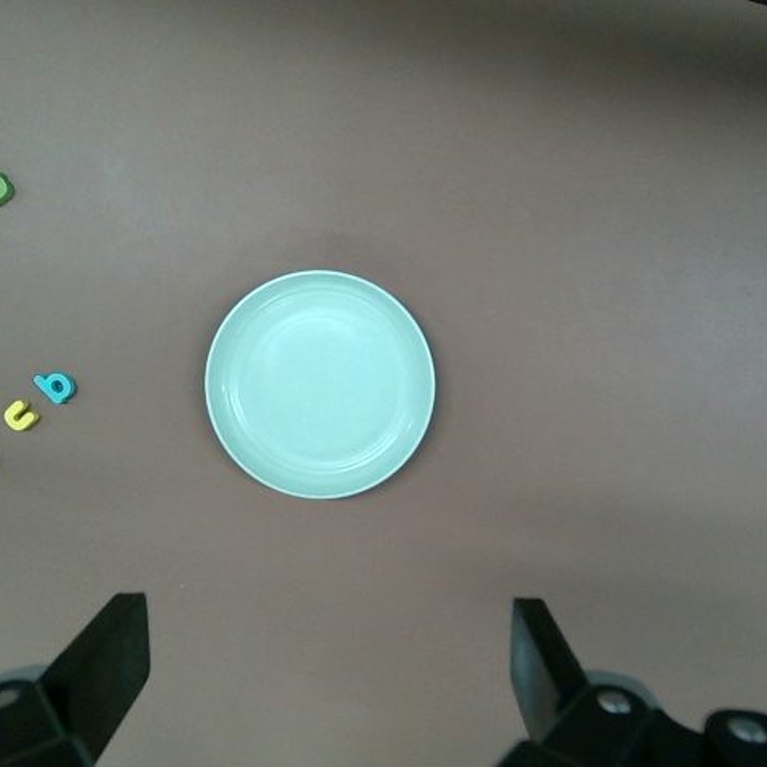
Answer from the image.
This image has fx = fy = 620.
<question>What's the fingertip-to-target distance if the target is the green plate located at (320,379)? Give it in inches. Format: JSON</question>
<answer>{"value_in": 15.6}</answer>
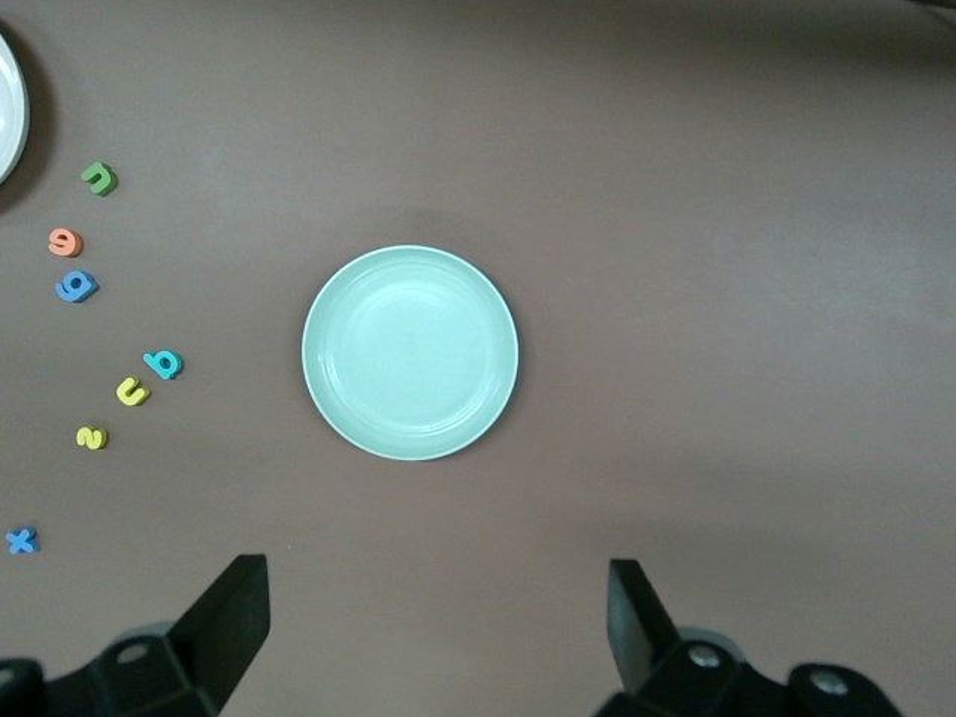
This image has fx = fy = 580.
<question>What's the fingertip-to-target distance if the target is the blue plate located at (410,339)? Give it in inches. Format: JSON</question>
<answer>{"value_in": 15.6}</answer>
